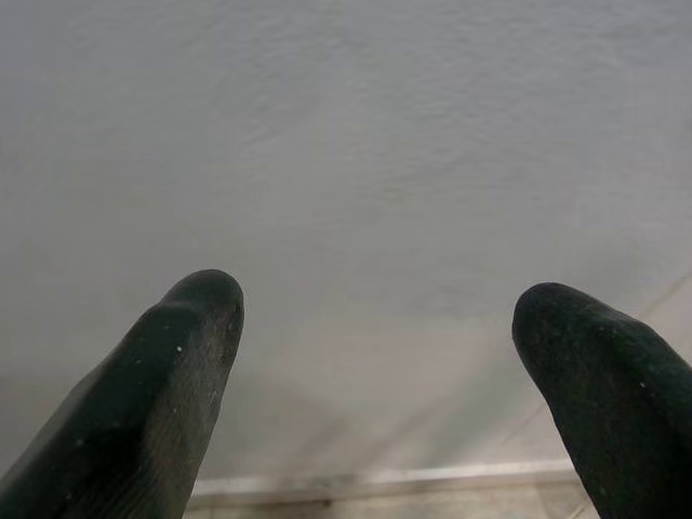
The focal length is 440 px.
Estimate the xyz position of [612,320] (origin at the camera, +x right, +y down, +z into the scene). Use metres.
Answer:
(0.046, 0.010, 0.077)

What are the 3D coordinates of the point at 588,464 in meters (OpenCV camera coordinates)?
(0.041, 0.035, 0.075)

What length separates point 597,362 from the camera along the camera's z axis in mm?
73

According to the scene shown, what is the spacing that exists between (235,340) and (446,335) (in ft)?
0.962

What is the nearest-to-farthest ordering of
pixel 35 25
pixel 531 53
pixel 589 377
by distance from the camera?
pixel 589 377
pixel 35 25
pixel 531 53

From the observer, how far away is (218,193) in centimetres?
22.9

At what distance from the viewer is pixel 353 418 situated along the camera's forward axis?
499 mm

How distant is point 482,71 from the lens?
192 millimetres

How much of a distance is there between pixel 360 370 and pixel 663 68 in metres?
0.308

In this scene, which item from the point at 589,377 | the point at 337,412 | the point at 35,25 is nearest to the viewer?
the point at 589,377

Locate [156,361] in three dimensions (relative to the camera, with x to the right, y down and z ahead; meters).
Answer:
(-0.028, 0.014, 0.063)

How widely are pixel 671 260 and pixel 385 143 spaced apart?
0.808 ft

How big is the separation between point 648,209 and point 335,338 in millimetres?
235

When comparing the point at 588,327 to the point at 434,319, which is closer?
the point at 588,327

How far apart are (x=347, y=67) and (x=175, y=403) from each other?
160 millimetres

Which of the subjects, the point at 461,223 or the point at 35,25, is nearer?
the point at 35,25

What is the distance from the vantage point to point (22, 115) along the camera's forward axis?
18.7 centimetres

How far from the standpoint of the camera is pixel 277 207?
240mm

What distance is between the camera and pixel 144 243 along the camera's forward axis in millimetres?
249

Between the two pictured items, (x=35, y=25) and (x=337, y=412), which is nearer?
(x=35, y=25)

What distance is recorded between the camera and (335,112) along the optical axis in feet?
0.657

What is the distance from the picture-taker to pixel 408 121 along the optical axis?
208 millimetres

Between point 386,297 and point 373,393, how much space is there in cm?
16.8
